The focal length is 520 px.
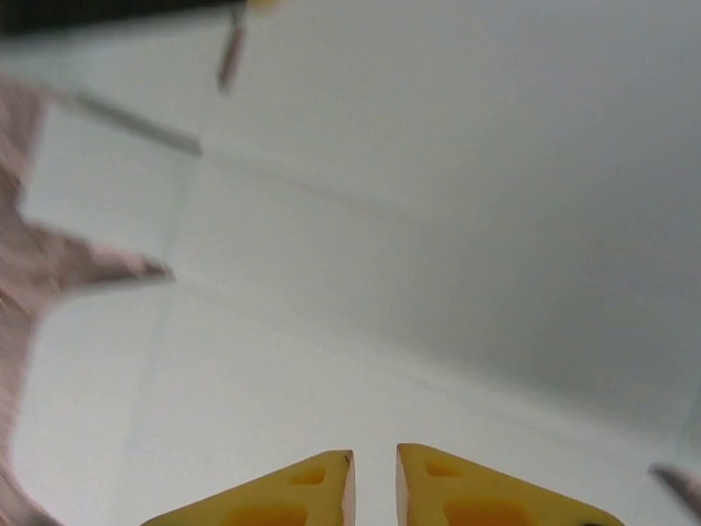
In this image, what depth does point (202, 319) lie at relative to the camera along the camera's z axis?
16.2 centimetres

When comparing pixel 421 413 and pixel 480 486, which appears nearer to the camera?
pixel 480 486

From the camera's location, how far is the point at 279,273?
0.154 meters

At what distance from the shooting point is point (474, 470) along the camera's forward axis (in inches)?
3.07

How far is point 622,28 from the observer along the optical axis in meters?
0.126

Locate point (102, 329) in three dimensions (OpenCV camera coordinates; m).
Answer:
(-0.082, 0.022, 0.173)

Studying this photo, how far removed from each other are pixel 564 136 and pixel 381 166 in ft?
0.157

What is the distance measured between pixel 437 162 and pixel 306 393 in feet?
0.248

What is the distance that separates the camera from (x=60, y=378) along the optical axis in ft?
0.586

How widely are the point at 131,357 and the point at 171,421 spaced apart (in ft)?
0.081

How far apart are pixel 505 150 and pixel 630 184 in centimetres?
3.2

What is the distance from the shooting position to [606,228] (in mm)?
127

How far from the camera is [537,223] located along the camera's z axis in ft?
0.434

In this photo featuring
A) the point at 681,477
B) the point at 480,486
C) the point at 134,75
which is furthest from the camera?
the point at 134,75

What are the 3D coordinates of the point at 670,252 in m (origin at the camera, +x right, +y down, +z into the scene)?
(0.078, -0.002, 0.123)

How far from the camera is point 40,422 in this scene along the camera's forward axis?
18.2cm

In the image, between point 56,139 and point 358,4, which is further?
point 56,139

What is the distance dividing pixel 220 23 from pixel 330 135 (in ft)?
0.162

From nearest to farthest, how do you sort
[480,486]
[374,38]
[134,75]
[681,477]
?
[480,486] < [681,477] < [374,38] < [134,75]

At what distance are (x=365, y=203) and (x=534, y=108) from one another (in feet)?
0.166

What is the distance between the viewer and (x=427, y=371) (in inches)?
5.57

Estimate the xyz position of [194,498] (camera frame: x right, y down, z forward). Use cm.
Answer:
(-4.9, 7.5, 16.4)
